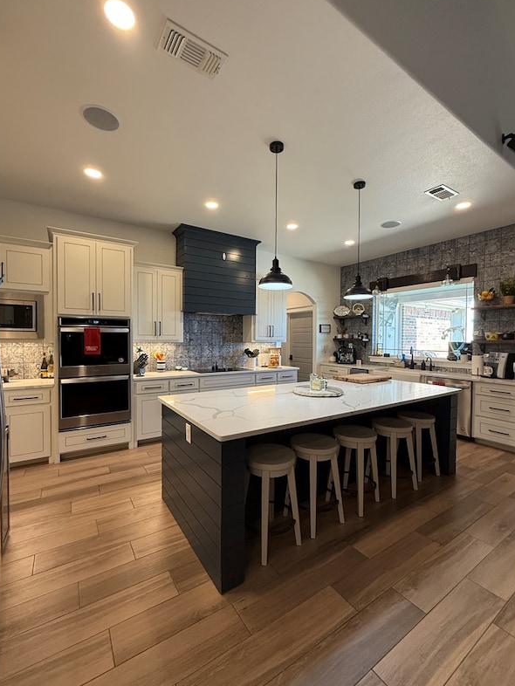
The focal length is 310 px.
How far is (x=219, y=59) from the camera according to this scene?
1715 millimetres

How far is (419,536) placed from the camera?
2105 millimetres

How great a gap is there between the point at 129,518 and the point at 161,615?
3.07 feet

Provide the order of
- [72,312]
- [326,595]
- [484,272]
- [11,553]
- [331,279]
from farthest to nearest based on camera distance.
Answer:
[331,279]
[484,272]
[72,312]
[11,553]
[326,595]

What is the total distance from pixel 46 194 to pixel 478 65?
4.08m

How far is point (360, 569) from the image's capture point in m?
1.80

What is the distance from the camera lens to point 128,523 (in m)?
2.25

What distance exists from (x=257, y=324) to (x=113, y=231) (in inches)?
96.8

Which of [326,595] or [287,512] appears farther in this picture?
[287,512]

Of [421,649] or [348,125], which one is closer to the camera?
[421,649]

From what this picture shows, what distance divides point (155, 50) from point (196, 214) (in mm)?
2213

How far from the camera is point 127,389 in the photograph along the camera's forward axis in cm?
372

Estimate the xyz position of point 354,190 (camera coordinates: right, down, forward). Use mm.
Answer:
(1012, -1582, 3199)

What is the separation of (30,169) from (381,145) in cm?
311

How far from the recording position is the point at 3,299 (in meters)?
3.25

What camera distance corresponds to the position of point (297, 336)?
23.0 ft

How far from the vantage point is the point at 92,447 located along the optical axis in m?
3.52

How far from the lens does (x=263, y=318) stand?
5161 mm

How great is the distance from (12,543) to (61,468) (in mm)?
1238

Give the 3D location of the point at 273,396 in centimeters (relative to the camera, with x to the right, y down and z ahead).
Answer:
(14, 46, 263)

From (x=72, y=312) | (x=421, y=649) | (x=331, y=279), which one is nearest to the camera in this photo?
(x=421, y=649)

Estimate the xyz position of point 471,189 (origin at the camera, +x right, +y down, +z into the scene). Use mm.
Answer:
(2180, -1556, 3128)

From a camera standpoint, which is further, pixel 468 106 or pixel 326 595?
pixel 468 106
